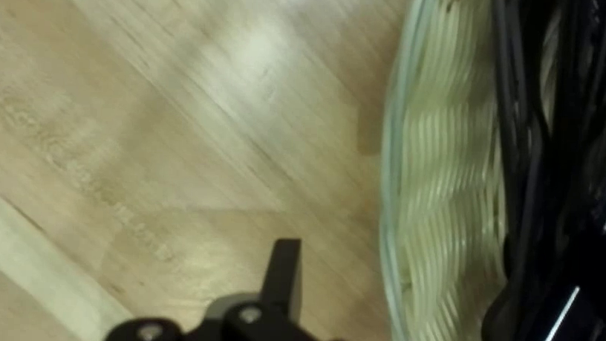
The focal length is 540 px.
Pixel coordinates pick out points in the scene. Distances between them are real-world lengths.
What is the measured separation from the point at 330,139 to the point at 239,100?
0.036 meters

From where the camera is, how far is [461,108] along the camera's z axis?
0.187 m

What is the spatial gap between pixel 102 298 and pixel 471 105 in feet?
0.549

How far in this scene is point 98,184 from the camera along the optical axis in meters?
0.220

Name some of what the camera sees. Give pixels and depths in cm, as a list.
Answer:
- desk (174, 123): 21.1 cm
- woven basket (445, 160): 19.1 cm

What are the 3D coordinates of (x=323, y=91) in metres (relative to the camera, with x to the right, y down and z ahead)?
(0.008, -0.029, 0.201)

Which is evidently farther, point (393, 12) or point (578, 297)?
point (393, 12)

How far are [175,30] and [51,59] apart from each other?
0.048 meters

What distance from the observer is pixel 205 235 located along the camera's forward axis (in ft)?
0.725

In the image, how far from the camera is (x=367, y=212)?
0.211 m

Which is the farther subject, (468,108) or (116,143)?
(116,143)

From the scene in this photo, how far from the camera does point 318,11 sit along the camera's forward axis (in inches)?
7.65

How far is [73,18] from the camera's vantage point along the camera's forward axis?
0.677ft

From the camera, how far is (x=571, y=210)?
0.155 m

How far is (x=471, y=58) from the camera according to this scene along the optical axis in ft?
0.589

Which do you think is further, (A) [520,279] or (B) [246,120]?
(B) [246,120]

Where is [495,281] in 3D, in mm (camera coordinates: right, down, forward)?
(75, 43, 205)

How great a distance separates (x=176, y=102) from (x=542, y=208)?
134mm
